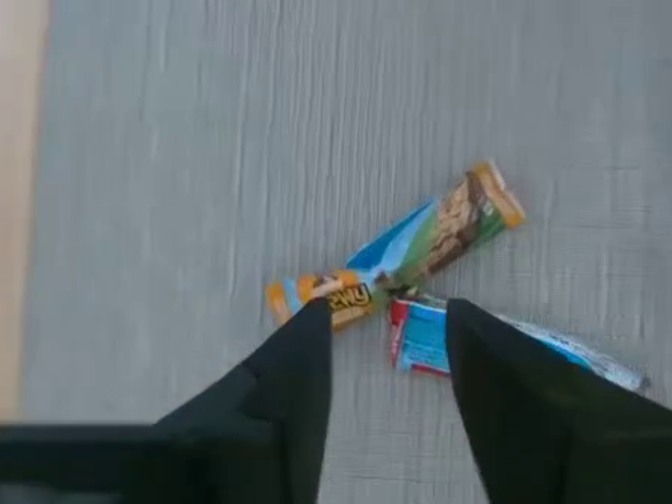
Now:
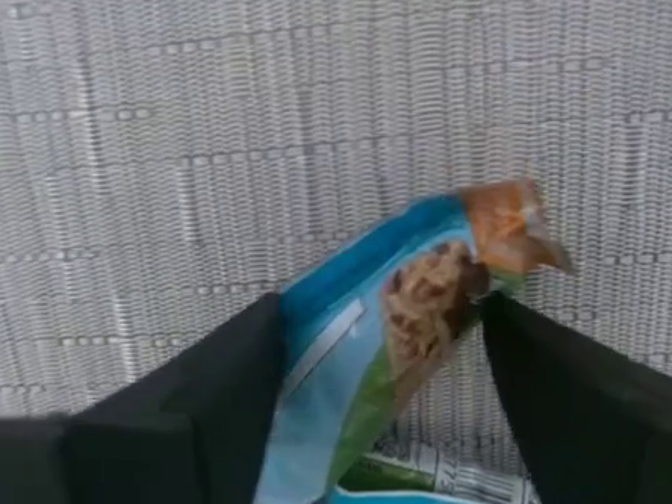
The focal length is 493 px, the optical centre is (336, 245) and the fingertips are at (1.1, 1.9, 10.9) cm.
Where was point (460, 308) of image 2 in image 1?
[467, 231]
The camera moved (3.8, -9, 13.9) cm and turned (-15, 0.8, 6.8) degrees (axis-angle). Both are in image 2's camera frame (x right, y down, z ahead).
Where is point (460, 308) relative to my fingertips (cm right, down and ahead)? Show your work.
In image 1: (467, 231)
Lens distortion: small
Corrected for the turn = (467, 231) rotated by (15, -0.8, -6.8) degrees = (455, 82)
Shift in y = 82 - 308 = -226 px
Pixels from centre = 82 - 245 = -163 px
Depth = (focal length * move down - pixels from centre * move ahead) / shift = (493 * (-9) - (-163) * 13.9) / (-226) = (-4437 - (-2265.7)) / (-226) = -2171.3 / (-226) = 9.6 cm
Right of the camera = (x - centre x) * depth / focal length = (460 - 336) * 9.6 / 493 = 2.4 cm
Down from the camera = (y - centre y) * depth / focal length = (308 - 245) * 9.6 / 493 = 1.2 cm
From the fingertips = (right, down, depth) - fingertips = (2.4, 1.2, 9.6) - (1.1, 1.9, 10.9) = (1.3, -0.7, -1.3) cm
Would closing now pinch that exact spot? maybe
